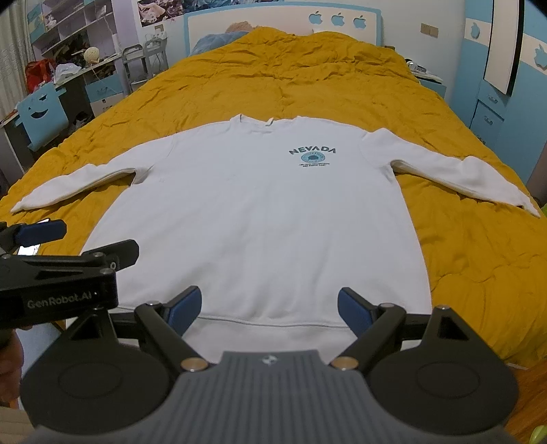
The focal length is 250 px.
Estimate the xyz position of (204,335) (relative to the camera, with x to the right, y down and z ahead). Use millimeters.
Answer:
(-70, 106, 239)

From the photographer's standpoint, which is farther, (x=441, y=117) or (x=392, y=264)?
(x=441, y=117)

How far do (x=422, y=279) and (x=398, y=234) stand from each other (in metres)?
0.08

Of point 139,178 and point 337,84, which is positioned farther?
point 337,84

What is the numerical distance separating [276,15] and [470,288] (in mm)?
2094

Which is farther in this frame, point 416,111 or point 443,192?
point 416,111

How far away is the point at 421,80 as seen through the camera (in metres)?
1.29

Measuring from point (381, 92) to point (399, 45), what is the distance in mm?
1279

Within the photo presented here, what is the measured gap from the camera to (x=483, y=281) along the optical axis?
276 millimetres

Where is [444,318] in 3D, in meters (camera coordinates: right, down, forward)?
(0.061, 0.031, 0.071)

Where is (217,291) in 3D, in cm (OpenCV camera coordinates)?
(-6.2, 6.7, 27.7)

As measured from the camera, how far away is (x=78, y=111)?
1683mm

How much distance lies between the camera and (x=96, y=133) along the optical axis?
0.71 metres

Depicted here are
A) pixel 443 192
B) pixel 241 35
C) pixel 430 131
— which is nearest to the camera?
pixel 443 192

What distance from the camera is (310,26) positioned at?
1445 mm

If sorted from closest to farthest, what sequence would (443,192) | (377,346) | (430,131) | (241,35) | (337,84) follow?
(377,346) < (443,192) < (430,131) < (337,84) < (241,35)

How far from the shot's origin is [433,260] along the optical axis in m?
0.31

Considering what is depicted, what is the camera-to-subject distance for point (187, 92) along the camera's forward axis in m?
0.93

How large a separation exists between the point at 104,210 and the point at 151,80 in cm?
99.8

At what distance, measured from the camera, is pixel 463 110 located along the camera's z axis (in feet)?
5.04

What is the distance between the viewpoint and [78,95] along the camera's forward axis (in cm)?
158.4

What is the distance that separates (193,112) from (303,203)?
560 mm

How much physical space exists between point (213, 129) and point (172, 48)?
186.5cm
